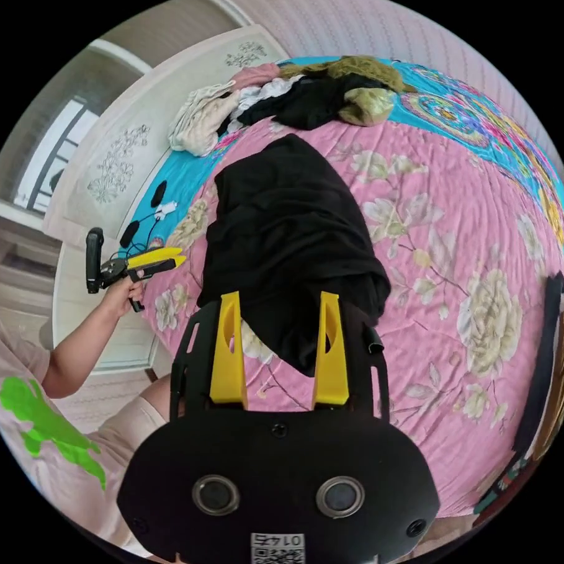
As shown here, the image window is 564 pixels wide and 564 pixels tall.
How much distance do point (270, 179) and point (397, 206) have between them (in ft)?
0.758

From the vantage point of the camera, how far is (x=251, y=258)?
28.2cm

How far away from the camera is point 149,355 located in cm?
108.6

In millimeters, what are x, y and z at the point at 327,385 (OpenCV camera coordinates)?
(18, 40, 60)

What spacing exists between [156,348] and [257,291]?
1.373 meters

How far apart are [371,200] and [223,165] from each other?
0.407m

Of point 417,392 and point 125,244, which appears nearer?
point 417,392

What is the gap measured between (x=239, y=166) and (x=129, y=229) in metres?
0.593

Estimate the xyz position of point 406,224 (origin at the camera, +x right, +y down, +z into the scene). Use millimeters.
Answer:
(192, -91, 223)

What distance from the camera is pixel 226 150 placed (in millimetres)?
447

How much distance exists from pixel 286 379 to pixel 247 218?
0.279 meters

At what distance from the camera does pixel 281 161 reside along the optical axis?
0.984 feet

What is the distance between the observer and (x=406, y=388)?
172 millimetres

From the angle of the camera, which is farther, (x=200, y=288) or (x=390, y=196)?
(x=200, y=288)

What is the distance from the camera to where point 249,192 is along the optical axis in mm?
315

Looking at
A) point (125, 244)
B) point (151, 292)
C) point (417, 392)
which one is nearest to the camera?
point (417, 392)

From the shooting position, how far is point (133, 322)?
901 mm

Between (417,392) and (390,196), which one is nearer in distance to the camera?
(417,392)

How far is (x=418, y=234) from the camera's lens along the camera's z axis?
215 mm

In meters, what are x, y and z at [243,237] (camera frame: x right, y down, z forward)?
(-0.067, -0.079, 0.296)

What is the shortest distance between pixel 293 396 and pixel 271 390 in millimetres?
38

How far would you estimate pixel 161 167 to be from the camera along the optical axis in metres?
0.581

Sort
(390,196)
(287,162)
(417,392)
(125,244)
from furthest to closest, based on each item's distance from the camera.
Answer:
1. (125,244)
2. (287,162)
3. (390,196)
4. (417,392)
